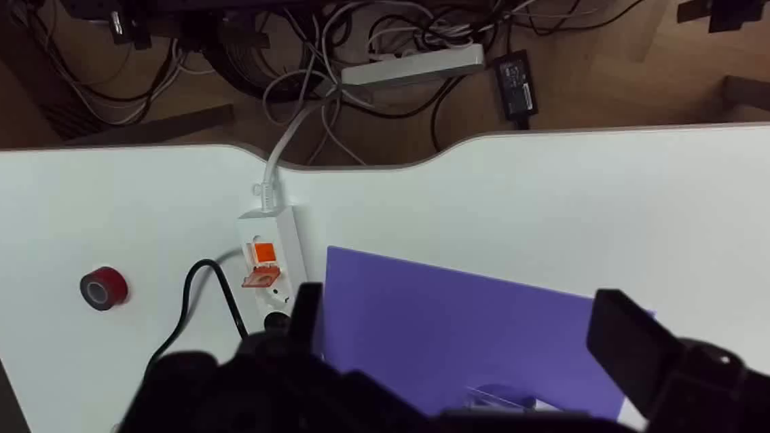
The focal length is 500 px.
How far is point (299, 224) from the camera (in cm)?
53.9
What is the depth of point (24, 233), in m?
0.66
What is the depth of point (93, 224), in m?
0.62
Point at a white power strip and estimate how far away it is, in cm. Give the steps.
Location: (426, 66)
Edge pixels: (341, 82), (484, 56)
Apparent span = sqrt((484 - 341)^2 + (82 - 56)^2) = 145 px
True span ≈ 34.2 cm
Depth = focal length * true span / apparent span = 500 * 34.2 / 145 = 117.9 cm
